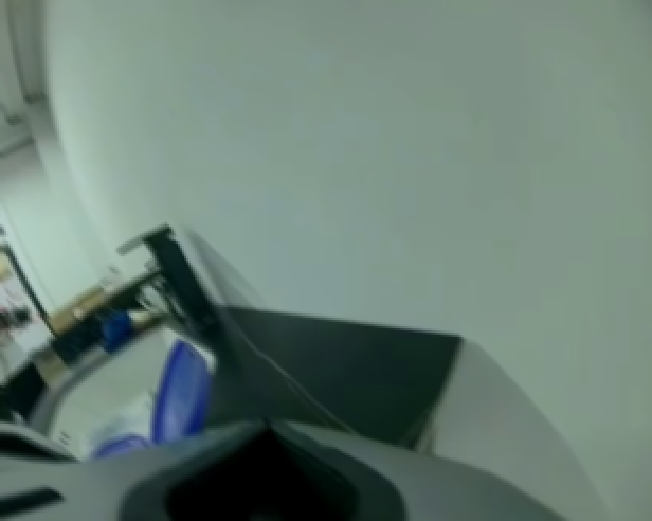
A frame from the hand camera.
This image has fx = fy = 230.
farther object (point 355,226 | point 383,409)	point 355,226
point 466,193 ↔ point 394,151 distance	5 cm
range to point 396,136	14 cm
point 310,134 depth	17 cm
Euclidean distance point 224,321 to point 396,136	33 cm
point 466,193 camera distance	13 cm
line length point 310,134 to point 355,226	7 cm
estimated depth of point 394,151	14 cm
